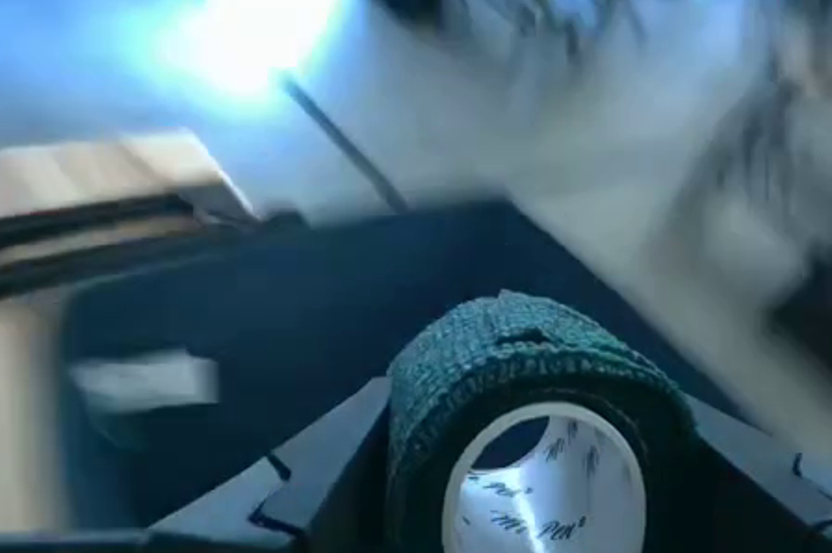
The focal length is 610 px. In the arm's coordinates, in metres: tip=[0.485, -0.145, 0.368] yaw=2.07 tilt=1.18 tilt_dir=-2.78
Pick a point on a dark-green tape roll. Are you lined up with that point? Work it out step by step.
Dark-green tape roll: at (543, 546)
Where the gripper would land, going straight down: (531, 413)
Error right in the image ≈ 0.000 m
Error up in the image ≈ -0.025 m
Image right, in the arm's axes = (cos(yaw), sin(yaw)) = (cos(2.07), sin(2.07)) = (-0.479, 0.878)
Image up, in the arm's axes = (-sin(yaw), cos(yaw)) = (-0.878, -0.479)
Move = error right * image right + error up * image up = 0.000 * (-0.479, 0.878) + (-0.025) * (-0.878, -0.479) = (0.022, 0.012) m
New position = tip + move = (0.485, -0.145) + (0.022, 0.012) = (0.507, -0.133) m
Length of the move = sqrt(0.022^2 + 0.012^2) = 0.025 m
Lined up (within 0.02 m)? 0.025 >= 0.02, so no
